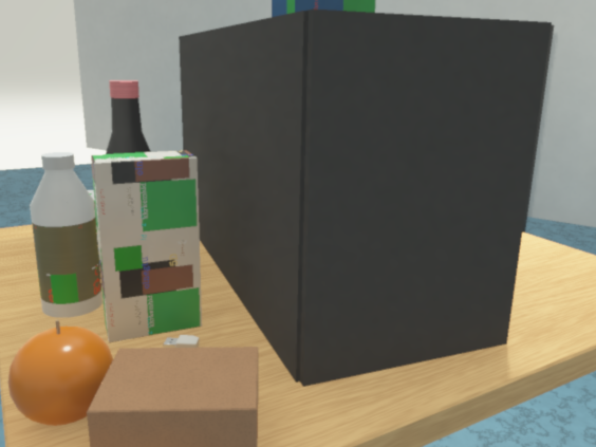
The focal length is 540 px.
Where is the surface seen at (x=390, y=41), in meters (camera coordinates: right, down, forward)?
(0.066, -0.130, 0.385)

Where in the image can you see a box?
(177,409)

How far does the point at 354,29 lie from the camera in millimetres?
373

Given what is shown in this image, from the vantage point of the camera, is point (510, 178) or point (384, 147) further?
point (510, 178)

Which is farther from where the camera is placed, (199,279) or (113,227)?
(199,279)

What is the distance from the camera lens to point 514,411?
1483 mm

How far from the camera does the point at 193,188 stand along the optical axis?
49.3 cm

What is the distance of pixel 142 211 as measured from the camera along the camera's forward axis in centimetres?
48.0

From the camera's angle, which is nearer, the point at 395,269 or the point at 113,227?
the point at 395,269

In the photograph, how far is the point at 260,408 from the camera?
1.355ft

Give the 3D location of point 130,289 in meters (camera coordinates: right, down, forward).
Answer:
(-0.154, 0.060, 0.495)

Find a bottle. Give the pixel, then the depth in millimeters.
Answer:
(66, 240), 526 millimeters

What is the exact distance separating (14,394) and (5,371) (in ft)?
0.337

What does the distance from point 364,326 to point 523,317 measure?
0.221 metres

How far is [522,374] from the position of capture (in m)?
0.466

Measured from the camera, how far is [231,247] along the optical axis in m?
0.610

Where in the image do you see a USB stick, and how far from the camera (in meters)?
[183, 341], 0.486 meters

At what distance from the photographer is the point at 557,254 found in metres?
0.764

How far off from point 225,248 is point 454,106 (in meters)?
0.326

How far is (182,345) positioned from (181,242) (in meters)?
0.093
